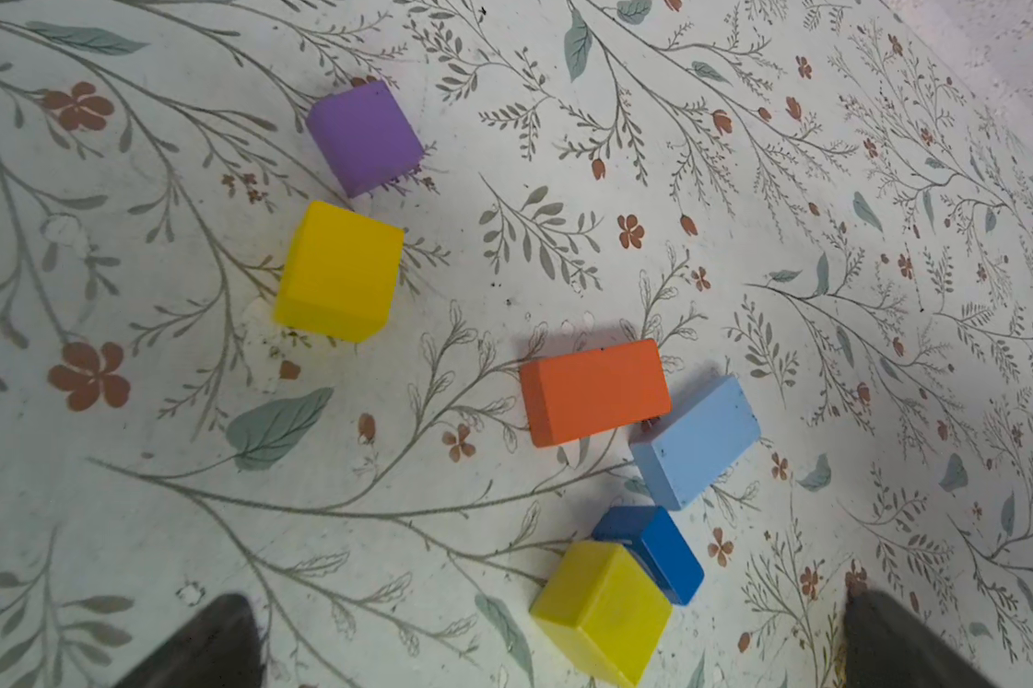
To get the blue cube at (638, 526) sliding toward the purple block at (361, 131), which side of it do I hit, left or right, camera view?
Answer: right
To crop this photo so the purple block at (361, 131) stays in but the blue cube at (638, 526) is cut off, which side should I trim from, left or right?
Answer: right
